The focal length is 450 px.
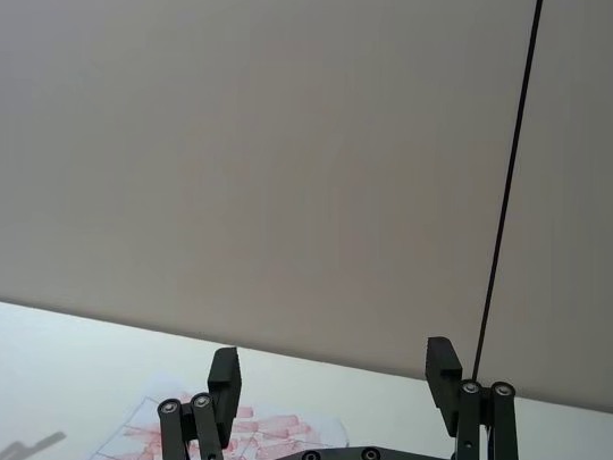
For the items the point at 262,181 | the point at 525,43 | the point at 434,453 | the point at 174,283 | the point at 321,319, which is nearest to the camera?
the point at 525,43

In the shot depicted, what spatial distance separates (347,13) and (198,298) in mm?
334

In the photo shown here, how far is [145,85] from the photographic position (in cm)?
43.4

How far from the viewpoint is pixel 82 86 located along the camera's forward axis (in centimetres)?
45.6

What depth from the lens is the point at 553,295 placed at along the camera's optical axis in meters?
0.387

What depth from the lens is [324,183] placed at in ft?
1.362

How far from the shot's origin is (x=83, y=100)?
462mm

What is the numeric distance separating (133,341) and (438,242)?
0.359 m

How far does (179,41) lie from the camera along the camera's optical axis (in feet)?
1.335

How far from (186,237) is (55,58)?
219mm

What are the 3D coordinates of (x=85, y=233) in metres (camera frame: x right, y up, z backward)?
(-0.258, -0.004, -0.529)

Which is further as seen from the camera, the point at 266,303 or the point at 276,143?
the point at 266,303

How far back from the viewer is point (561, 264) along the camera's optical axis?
0.375 meters

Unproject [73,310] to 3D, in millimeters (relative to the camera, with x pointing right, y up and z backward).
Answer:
(-302, -105, -582)

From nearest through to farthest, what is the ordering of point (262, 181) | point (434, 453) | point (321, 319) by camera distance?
point (434, 453) < point (262, 181) < point (321, 319)

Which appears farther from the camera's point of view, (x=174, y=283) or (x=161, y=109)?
(x=174, y=283)

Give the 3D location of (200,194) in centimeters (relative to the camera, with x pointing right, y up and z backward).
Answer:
(-10.8, 3.6, -46.1)

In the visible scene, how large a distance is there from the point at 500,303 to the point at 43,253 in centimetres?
53.0

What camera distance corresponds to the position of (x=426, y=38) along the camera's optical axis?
1.130 feet

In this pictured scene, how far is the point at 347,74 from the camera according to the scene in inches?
14.68

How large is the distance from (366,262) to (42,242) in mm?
402

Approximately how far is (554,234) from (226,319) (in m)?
0.347

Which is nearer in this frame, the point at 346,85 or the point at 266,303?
the point at 346,85
